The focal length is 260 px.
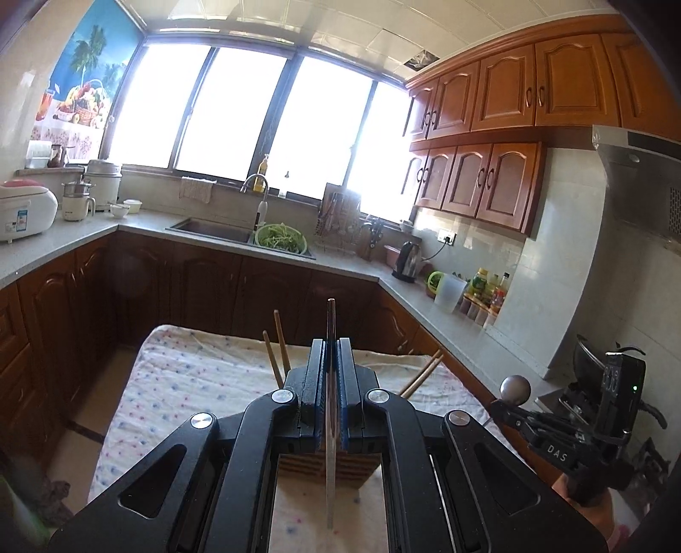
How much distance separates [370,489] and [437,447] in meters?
0.372

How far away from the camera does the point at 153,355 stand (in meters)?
0.433

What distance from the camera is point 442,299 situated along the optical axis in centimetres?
115.5

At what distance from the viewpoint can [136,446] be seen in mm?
242

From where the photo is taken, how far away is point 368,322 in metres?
1.419

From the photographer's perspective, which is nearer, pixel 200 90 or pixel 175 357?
pixel 175 357

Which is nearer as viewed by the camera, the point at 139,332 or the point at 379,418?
the point at 379,418

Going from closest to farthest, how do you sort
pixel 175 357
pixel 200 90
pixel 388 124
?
1. pixel 175 357
2. pixel 200 90
3. pixel 388 124

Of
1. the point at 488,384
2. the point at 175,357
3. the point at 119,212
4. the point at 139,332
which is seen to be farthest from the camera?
the point at 139,332

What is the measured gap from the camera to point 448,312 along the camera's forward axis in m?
1.132

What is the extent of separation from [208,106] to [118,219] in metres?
1.103

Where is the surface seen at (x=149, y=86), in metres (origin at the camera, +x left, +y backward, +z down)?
(1.416, -1.288, -1.533)

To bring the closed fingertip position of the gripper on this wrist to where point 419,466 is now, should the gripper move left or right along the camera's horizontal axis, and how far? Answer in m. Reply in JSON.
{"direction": "right", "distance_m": 0.020}

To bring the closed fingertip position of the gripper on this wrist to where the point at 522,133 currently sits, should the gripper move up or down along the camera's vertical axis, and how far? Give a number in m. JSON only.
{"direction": "up", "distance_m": 0.657}

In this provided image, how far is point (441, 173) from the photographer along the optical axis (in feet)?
4.689

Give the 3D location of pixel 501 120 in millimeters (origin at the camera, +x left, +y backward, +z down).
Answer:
(-780, -826, -713)

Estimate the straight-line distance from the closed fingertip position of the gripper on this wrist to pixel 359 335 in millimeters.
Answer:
1397

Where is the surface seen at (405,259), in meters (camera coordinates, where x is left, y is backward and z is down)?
(-0.453, -1.477, -0.113)

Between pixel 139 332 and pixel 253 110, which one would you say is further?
pixel 253 110

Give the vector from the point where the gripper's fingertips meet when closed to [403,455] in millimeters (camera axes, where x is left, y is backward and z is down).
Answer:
(-18, 82, 6)

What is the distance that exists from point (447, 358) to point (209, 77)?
234.1cm

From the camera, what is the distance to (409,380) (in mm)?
622

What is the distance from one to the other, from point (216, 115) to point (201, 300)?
1.390 metres

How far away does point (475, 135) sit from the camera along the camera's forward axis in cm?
103.7

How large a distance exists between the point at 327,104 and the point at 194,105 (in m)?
1.031

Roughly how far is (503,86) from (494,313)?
1.098 metres

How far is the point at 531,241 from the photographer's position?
0.842m
